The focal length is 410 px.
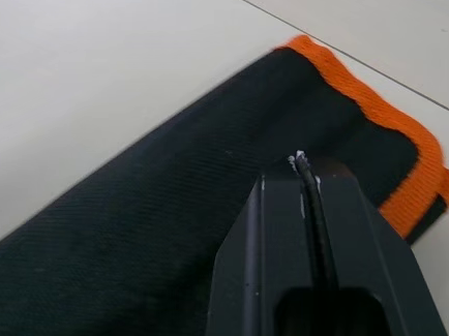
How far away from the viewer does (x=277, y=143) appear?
122mm

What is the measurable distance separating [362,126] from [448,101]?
4.1 cm

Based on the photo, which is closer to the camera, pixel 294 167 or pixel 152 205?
pixel 294 167

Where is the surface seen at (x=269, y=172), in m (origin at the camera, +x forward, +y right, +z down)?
(0.082, 0.009, 0.001)

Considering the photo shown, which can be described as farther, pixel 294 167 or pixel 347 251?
pixel 294 167

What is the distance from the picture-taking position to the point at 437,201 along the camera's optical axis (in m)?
0.111

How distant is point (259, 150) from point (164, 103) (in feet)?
0.116

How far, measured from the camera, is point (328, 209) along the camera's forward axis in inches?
2.67

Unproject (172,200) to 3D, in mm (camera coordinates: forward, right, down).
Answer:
(109, -13, 8)

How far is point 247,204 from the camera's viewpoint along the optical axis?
7.4cm

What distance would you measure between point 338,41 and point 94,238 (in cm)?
11.5

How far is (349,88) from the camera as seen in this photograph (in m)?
0.139

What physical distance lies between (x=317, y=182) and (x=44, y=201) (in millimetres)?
73

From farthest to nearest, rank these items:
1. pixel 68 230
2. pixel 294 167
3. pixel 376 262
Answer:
pixel 68 230
pixel 294 167
pixel 376 262

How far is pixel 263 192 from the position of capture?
0.073 m

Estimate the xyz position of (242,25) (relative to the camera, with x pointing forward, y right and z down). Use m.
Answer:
(0.161, 0.007, -0.058)

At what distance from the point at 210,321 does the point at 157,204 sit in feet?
0.175

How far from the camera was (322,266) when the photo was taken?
0.204 ft

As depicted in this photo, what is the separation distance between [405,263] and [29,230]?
0.310 feet

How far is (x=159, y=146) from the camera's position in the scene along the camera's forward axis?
0.402ft

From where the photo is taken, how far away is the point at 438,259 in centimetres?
10.5

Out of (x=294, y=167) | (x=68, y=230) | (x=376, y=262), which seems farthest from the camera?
(x=68, y=230)

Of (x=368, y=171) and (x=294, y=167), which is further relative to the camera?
(x=368, y=171)
